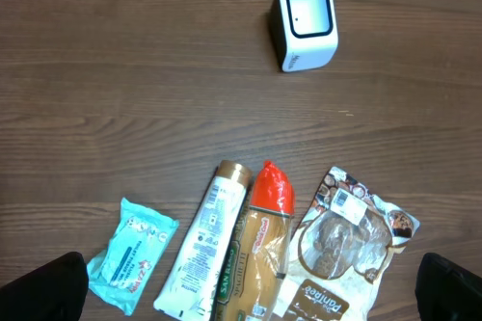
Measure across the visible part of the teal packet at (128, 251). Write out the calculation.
Actual span ~ 12.4 cm
Edge pixels: (104, 300), (151, 209)
Apparent span = sqrt((151 - 104)**2 + (300 - 209)**2) = 102 px
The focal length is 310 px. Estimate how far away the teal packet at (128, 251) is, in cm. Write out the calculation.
Depth = focal length * actual span / apparent span = 310 * 12.4 / 102 = 37.7 cm
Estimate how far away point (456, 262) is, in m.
0.505
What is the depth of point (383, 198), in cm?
50.8
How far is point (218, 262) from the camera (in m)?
0.396
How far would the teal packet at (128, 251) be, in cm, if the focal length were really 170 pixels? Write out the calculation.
Depth = focal length * actual span / apparent span = 170 * 12.4 / 102 = 20.7 cm
